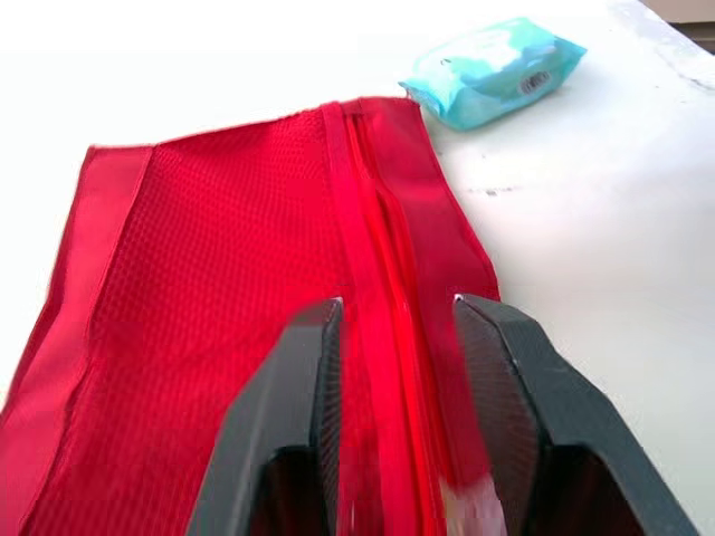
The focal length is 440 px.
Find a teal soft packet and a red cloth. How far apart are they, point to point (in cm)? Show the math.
Teal soft packet: at (493, 72), depth ≈ 22.0 cm
Red cloth: at (202, 237), depth ≈ 18.9 cm
Gap in the image plane ≈ 16.0 cm
Depth gap = 22.0 − 18.9 = 3.1 cm
Total distance = √(gap in the image plane² + depth gap²) = √(16.0² + 3.1²) = 16.3 cm
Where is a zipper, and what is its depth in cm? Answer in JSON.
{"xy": [385, 220], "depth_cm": 16.5}
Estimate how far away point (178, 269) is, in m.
0.178
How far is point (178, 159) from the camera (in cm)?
22.6
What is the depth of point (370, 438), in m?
0.114
